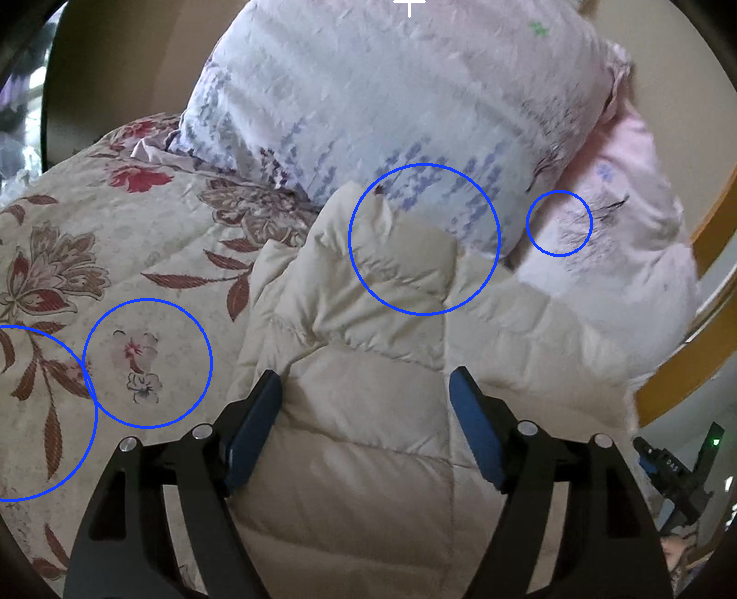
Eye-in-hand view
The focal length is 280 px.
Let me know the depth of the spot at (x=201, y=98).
0.188 meters
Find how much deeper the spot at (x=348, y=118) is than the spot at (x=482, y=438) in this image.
0.121 meters
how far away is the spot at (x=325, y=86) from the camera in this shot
0.185 meters
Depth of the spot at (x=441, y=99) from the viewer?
0.185 meters
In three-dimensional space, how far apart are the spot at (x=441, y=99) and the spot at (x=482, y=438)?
0.236 meters
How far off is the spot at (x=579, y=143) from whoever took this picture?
0.206 meters
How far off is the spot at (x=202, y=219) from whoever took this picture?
0.194 meters
